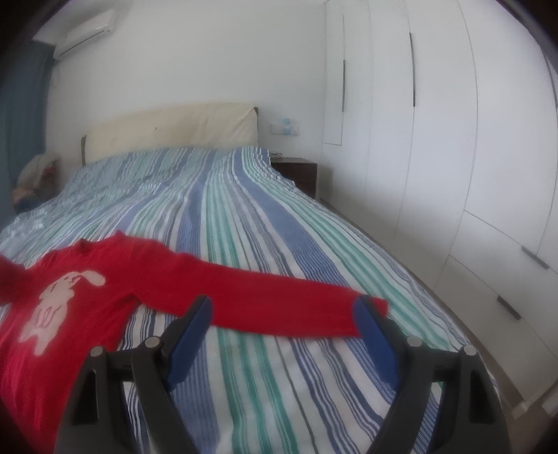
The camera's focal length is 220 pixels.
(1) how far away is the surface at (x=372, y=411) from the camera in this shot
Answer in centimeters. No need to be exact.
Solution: ~13 cm
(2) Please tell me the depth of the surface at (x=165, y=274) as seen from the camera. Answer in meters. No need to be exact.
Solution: ~0.29 m
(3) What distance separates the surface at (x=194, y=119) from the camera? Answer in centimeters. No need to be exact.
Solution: ~142 cm
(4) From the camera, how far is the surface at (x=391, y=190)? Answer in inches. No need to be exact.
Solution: ~45 in
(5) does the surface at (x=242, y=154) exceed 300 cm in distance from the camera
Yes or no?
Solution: No
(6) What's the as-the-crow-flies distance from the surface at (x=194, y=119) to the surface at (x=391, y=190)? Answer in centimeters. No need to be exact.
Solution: ~154 cm
